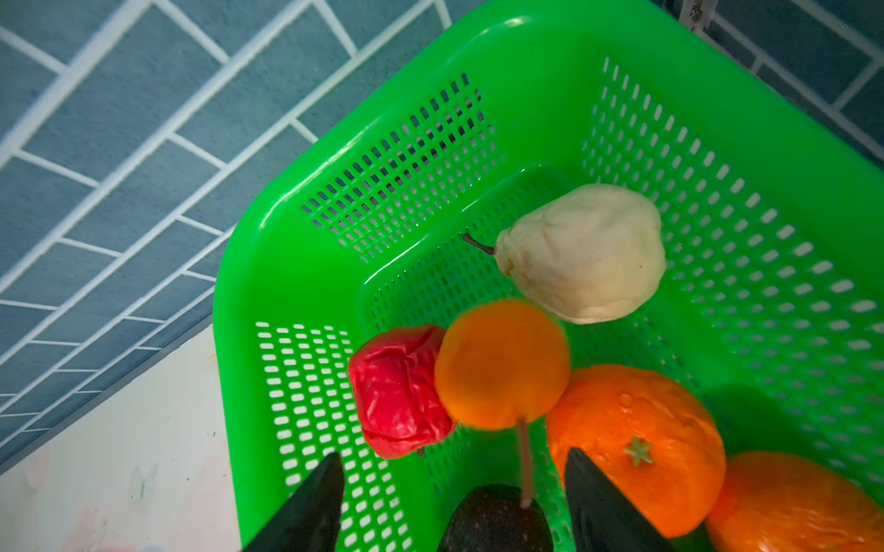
the dark avocado left/right from fingers (m; positive means left) ... -0.022
the red fruit at pixel (397, 391) forward offset from the gripper tips along the approach axis (m) ... 0.061
TCP correction for the pale cream pear-shaped fruit at pixel (584, 253) (m; positive means left and down) ... [-0.064, -0.036]
the dark avocado approach depth from the jaw tips (m) ... 0.022
up/down move to align with the dark avocado (tool frame) (m; use signs: + is down) ... +0.071
the red fruit at pixel (397, 391) side relative to gripper (left/right) ... left
